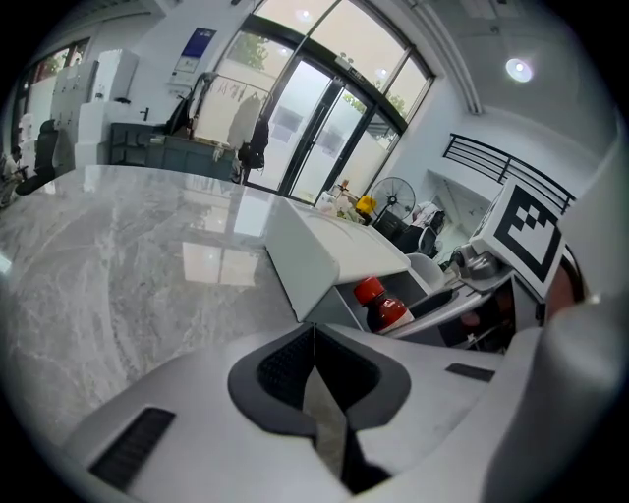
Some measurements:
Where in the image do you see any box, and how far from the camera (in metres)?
[306, 261], 0.148 m

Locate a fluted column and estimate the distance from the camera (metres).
Not visible

